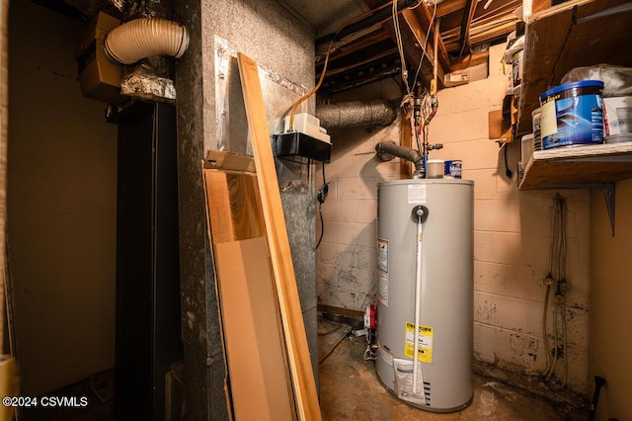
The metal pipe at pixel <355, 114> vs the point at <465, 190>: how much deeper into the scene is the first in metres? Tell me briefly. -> 0.47 m, approximately.
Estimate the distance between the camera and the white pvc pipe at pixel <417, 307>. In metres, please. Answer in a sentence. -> I'd say 1.48 m.
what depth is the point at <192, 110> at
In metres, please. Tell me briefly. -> Maybe 1.14 m.
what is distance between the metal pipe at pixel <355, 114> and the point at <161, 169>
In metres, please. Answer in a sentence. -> That's roughly 1.27 m.
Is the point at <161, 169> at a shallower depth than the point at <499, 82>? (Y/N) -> Y.
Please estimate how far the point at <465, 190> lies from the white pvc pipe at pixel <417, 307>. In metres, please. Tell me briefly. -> Straight line: 0.63 m.
